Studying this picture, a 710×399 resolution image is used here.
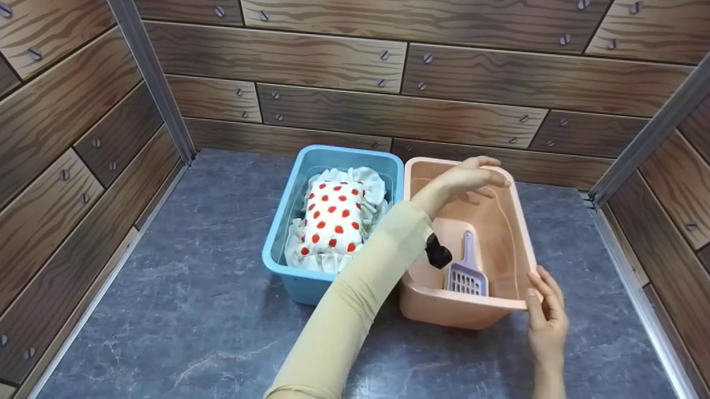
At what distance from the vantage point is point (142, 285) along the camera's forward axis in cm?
68.1

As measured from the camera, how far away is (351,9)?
636mm

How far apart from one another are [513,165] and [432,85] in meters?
0.342

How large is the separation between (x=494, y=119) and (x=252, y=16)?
0.602 m

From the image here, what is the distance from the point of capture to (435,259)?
462 millimetres

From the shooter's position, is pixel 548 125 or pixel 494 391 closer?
pixel 494 391

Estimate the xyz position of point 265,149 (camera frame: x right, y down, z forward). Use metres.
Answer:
(-0.265, -0.149, 0.949)

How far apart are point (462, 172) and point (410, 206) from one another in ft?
0.323

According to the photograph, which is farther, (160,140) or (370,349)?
(160,140)

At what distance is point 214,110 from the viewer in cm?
85.3

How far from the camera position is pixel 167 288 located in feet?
2.218

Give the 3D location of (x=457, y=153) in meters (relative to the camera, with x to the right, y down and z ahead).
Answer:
(0.280, -0.125, 0.879)

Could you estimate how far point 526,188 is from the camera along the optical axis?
914 mm

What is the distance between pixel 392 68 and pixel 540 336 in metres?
0.582

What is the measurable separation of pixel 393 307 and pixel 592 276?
0.468 metres

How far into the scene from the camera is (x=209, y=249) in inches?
29.05

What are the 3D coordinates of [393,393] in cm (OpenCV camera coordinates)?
(6.7, 33.7, 56.9)

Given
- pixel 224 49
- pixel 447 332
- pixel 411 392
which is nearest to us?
pixel 411 392

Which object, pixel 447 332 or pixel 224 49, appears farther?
pixel 224 49

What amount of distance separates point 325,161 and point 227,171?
12.74 inches

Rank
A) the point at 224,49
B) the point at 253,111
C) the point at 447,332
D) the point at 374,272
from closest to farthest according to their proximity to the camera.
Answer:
1. the point at 374,272
2. the point at 447,332
3. the point at 224,49
4. the point at 253,111

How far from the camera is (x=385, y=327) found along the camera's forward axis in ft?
2.095

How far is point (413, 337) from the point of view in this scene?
630 mm
